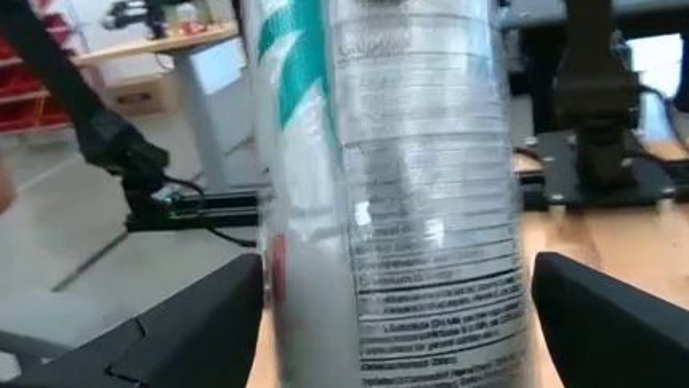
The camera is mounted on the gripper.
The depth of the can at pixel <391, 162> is 9.4 cm.
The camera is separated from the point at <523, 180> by 62.2 cm.
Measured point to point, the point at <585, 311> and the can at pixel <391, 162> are 4.1 cm apart.
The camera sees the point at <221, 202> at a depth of 75.2 cm.
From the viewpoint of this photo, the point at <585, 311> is 8.6 cm away.
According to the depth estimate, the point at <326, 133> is 9.6 cm from the camera.
